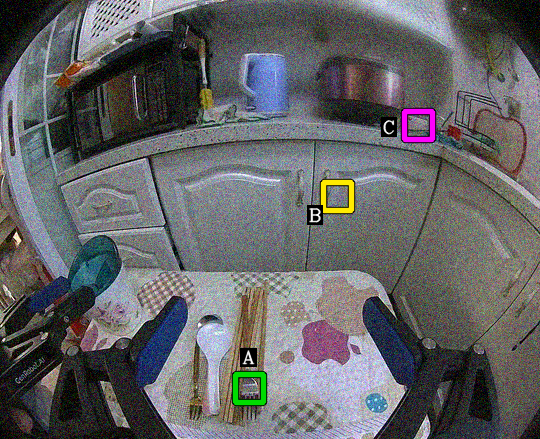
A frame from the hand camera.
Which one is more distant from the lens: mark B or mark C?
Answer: mark C
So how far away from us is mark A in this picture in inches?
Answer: 8.7
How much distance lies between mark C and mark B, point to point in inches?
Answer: 24.4
